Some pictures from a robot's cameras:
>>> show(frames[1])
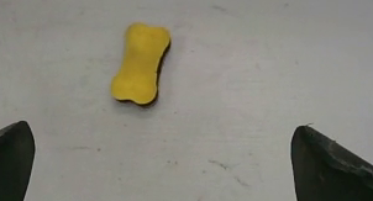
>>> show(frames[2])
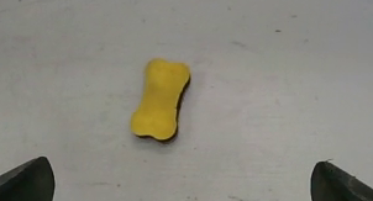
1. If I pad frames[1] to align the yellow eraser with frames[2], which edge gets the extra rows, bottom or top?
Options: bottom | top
top
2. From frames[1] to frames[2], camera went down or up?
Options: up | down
up
